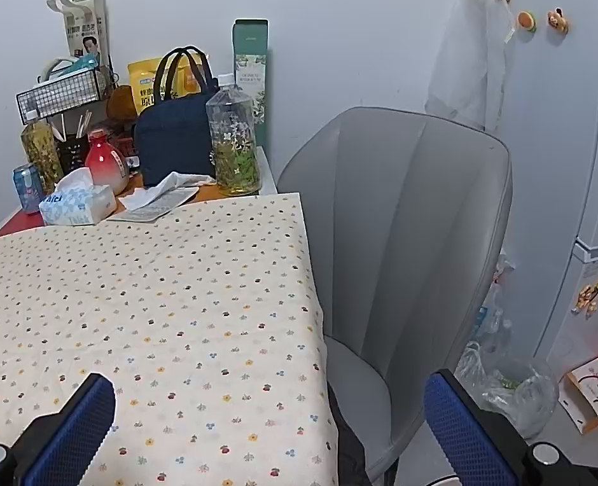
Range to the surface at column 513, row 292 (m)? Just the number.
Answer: 1.125
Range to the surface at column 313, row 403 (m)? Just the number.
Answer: 0.324
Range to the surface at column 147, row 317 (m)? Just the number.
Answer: 0.432
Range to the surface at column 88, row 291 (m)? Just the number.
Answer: 0.477
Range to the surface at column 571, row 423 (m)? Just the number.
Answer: 0.958
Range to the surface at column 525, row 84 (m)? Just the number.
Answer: 0.902
